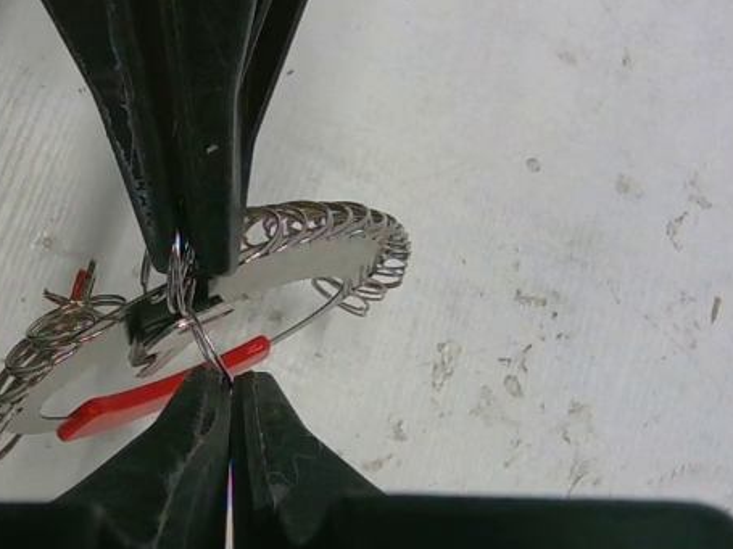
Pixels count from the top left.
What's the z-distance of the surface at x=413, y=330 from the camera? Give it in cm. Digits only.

29.7

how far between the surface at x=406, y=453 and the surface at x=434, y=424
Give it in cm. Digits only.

1.7

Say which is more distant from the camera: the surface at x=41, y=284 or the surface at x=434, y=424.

surface at x=434, y=424

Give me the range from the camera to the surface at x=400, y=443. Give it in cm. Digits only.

28.6

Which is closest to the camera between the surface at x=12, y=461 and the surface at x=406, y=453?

surface at x=12, y=461

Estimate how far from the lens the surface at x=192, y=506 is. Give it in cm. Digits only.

8.2

